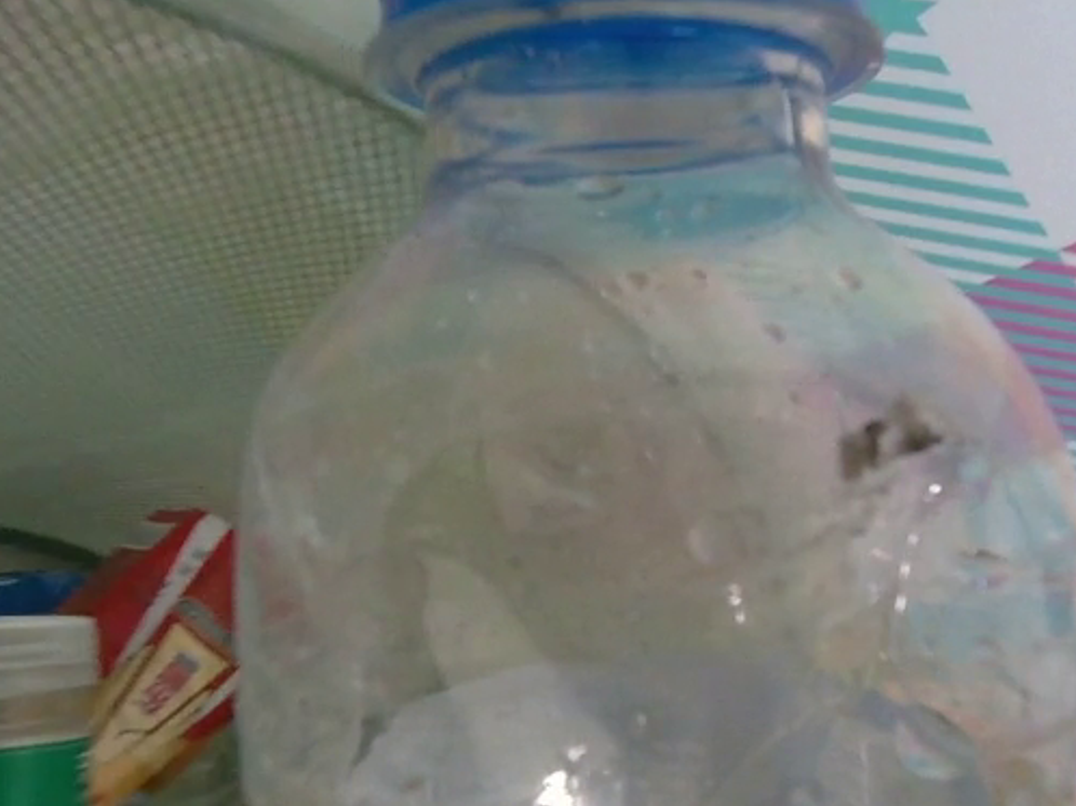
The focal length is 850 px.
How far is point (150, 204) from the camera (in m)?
0.162
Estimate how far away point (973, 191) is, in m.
0.251
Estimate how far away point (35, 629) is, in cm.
20.3
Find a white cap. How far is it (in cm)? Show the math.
Location: (22, 655)
Edge pixels: (35, 616), (35, 692)
Size in pixels = 692 - 616 = 76 px
Physical size ≈ 1.8 cm
Distance = focal length × physical size / size in pixels = 850 × 1.8 / 76 = 20.1 cm
